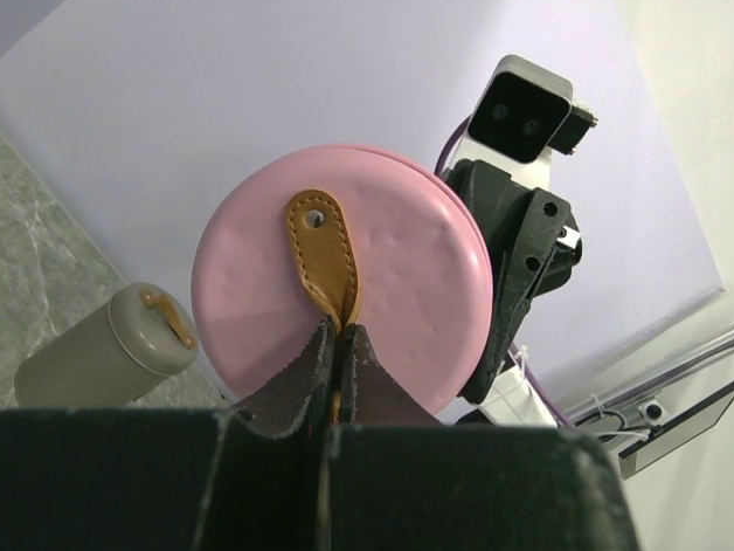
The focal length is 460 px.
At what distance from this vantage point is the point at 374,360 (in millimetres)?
108

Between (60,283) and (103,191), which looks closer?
(60,283)

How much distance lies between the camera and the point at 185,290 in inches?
31.19

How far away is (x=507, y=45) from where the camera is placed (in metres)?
0.691

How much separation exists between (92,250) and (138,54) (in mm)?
307

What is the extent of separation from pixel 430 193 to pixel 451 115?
2.045 ft

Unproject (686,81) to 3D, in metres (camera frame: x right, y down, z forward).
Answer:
(0.513, -0.311, 0.732)

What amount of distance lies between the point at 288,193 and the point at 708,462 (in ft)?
4.009

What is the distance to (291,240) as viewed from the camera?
0.144 m

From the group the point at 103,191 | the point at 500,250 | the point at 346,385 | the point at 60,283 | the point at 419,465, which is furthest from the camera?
the point at 103,191

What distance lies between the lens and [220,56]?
68.4 cm

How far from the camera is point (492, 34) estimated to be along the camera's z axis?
2.249 ft

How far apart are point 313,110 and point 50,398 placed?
516 mm

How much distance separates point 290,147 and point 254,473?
72.4cm

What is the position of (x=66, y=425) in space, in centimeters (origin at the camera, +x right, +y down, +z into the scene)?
(-2.2, 1.1, 3.3)

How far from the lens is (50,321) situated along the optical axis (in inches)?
22.11

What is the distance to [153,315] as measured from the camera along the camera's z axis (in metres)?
0.476

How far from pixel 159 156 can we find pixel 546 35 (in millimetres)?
627

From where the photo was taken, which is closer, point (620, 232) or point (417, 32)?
point (417, 32)

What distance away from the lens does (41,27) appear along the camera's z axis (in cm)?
67.1

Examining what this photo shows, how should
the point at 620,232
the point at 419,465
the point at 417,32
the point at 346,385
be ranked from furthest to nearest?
1. the point at 620,232
2. the point at 417,32
3. the point at 346,385
4. the point at 419,465

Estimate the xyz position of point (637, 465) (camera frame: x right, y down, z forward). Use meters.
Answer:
(0.493, 0.345, 0.828)
